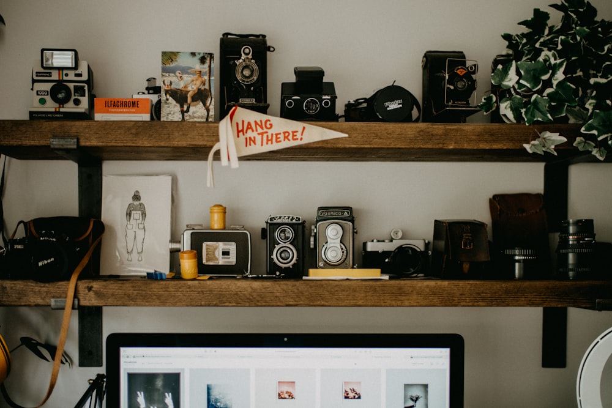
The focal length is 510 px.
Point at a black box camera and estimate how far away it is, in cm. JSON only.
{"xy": [243, 72], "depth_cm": 107.4}
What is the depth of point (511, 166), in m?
1.177
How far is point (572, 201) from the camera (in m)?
1.177
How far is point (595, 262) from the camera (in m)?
1.006
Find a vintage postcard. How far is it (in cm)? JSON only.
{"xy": [187, 86], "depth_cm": 102.8}
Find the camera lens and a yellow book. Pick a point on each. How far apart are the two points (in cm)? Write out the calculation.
Camera lens: at (576, 249), depth ≈ 100.1 cm
Yellow book: at (345, 273), depth ≈ 99.8 cm
Gap in the image plane ≈ 45.2 cm
Depth gap = 100.1 − 99.8 = 0.3 cm
Total distance = √(gap in the image plane² + depth gap²) = √(45.2² + 0.3²) = 45.2 cm
